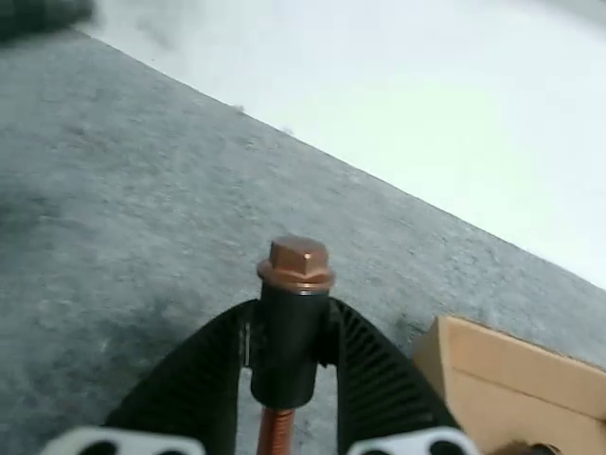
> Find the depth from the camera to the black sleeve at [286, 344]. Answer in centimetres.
About 12 centimetres
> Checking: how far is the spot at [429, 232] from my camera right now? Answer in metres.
About 0.40 metres
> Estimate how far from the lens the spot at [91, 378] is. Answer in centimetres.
About 20 centimetres
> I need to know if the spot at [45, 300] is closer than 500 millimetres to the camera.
Yes
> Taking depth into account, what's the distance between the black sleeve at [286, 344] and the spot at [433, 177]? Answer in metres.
About 0.36 metres
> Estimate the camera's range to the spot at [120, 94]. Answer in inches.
About 16 inches
